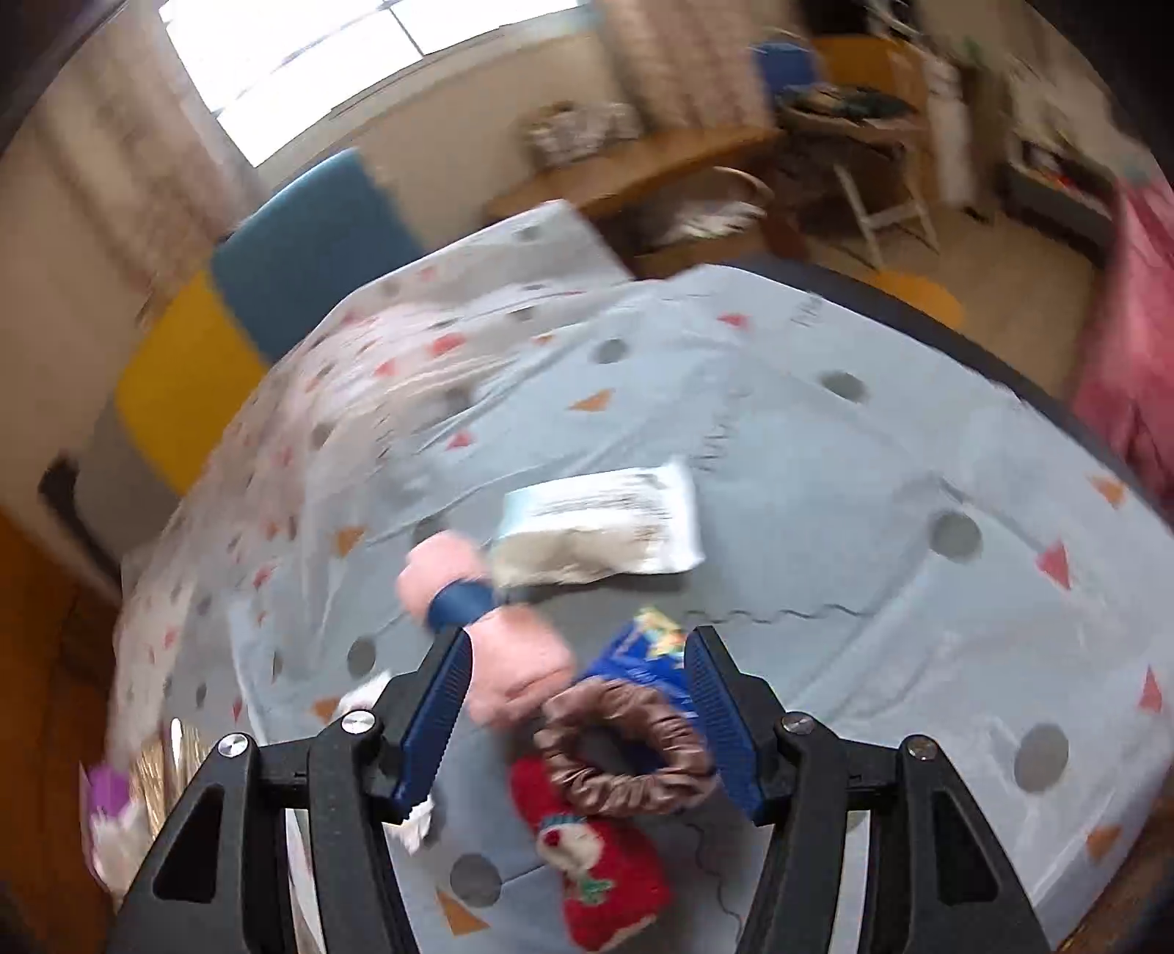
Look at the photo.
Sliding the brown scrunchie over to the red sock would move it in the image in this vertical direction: down.
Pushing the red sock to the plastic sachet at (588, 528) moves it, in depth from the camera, farther
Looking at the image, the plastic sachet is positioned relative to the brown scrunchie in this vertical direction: up.
